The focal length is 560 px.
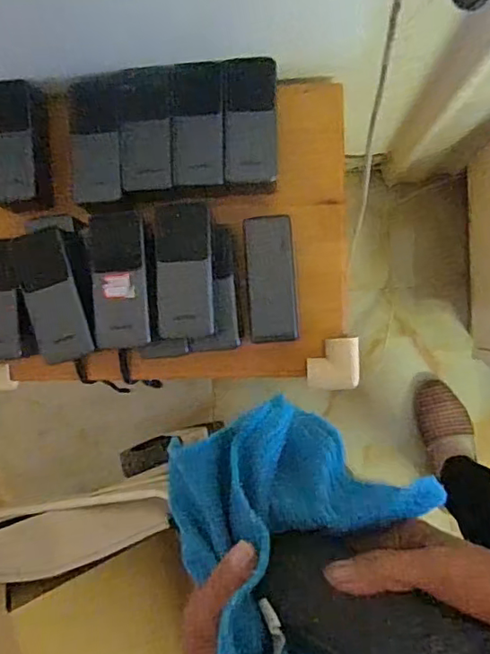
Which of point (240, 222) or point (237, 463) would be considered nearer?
point (237, 463)

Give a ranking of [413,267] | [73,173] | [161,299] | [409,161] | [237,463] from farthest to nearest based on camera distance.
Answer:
1. [413,267]
2. [409,161]
3. [73,173]
4. [161,299]
5. [237,463]

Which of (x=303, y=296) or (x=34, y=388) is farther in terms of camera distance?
(x=34, y=388)

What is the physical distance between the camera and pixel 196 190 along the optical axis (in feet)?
1.951

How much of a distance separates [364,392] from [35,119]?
74.7 centimetres

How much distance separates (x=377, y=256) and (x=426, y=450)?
0.382m

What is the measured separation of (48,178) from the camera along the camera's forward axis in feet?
2.037

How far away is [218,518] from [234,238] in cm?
33.7

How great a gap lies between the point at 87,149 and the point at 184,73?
0.436 feet

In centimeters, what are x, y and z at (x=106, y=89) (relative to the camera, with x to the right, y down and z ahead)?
(-14.7, -25.2, 59.2)

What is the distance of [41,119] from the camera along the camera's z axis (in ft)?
2.025

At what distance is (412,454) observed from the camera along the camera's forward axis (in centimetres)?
107.5

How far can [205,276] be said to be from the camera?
543 millimetres

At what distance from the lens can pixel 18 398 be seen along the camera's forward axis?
111.9cm

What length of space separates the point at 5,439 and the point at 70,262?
0.715 metres

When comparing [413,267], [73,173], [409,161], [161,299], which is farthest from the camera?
[413,267]

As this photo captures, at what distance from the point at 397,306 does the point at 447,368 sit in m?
0.148

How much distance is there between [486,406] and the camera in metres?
1.034

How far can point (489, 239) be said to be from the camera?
871 mm

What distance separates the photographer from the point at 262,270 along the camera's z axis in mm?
585

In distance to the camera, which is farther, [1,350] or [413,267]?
[413,267]

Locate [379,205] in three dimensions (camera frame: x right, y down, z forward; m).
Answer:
(0.242, -0.219, 1.014)

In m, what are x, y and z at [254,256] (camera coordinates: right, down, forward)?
(0.010, -0.074, 0.586)
